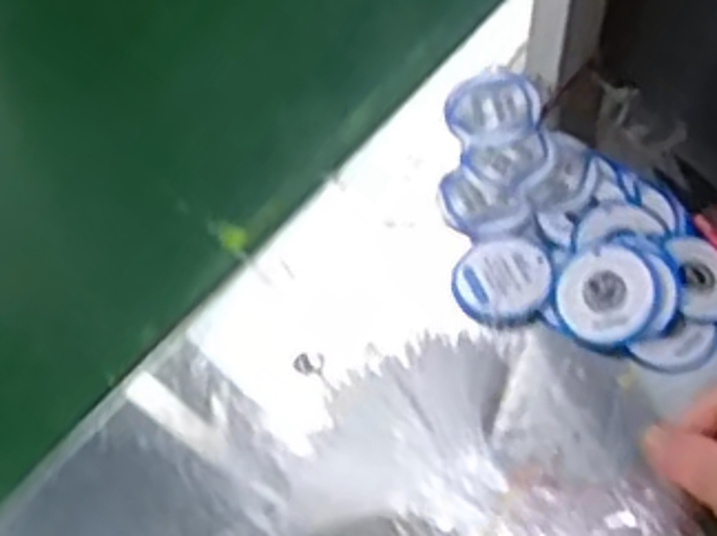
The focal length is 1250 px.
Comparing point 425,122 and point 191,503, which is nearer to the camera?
point 191,503

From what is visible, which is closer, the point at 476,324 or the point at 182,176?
the point at 476,324

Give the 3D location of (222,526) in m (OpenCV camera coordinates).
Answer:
(-0.057, 0.108, 0.523)

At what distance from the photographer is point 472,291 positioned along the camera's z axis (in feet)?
1.893

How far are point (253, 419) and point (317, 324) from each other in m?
0.054

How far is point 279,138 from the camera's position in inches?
25.80

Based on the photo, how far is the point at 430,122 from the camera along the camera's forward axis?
63.6 cm

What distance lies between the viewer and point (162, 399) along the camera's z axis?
0.556 m

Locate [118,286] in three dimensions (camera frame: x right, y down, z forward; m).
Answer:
(-0.117, 0.009, 0.620)

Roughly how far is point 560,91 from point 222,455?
0.251 meters

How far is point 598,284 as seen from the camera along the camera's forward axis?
22.27 inches

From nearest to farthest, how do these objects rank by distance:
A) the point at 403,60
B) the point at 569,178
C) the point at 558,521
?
1. the point at 558,521
2. the point at 569,178
3. the point at 403,60

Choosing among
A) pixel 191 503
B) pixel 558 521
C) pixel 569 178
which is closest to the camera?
pixel 558 521

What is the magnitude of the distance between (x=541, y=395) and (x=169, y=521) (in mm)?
170

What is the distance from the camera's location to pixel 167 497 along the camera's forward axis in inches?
20.94

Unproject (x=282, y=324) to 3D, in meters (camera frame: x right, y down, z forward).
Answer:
(-0.035, 0.026, 0.573)

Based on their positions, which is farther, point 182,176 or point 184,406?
point 182,176

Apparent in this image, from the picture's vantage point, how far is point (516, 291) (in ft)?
1.878

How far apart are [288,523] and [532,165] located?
21.6 centimetres

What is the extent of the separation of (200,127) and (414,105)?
0.113 meters

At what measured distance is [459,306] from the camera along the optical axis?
57.4 cm

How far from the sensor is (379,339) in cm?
56.2

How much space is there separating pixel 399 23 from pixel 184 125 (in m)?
0.133
